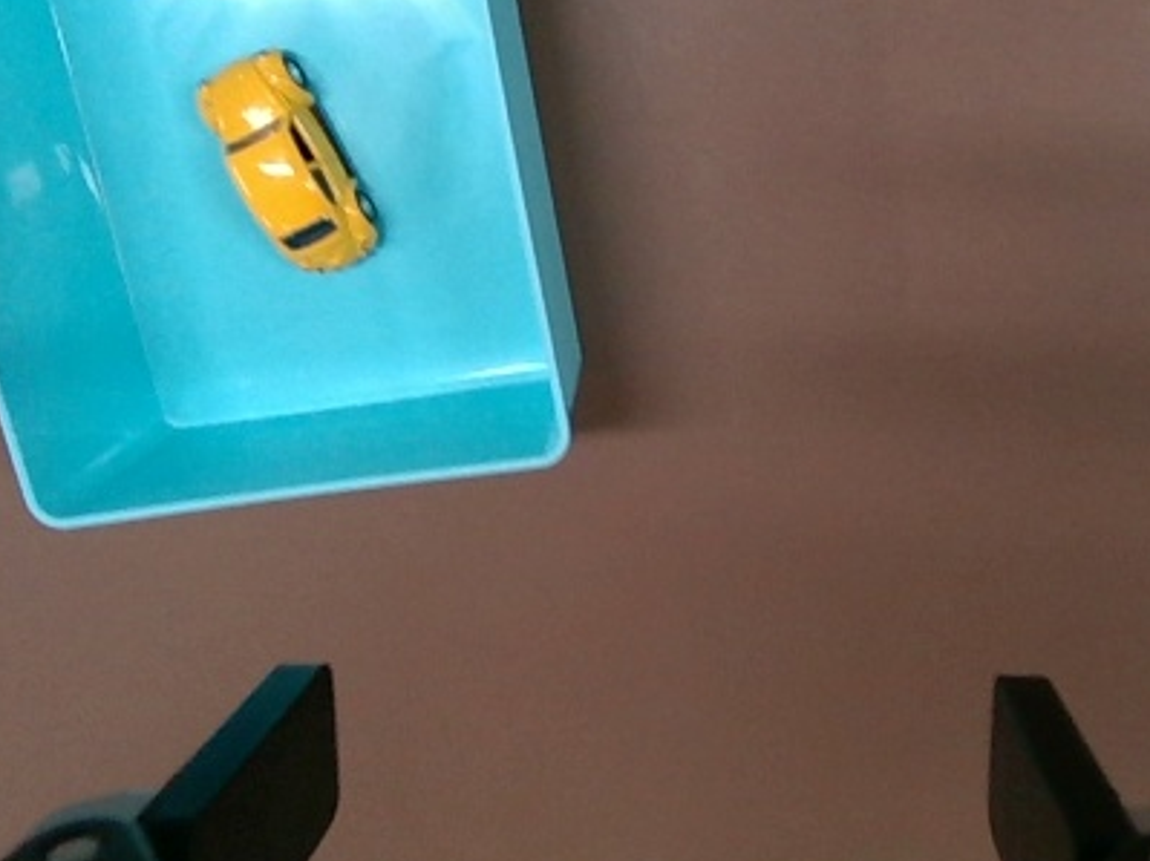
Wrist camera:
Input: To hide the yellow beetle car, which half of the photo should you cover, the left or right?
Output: Left.
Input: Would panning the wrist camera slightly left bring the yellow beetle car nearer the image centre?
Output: Yes.
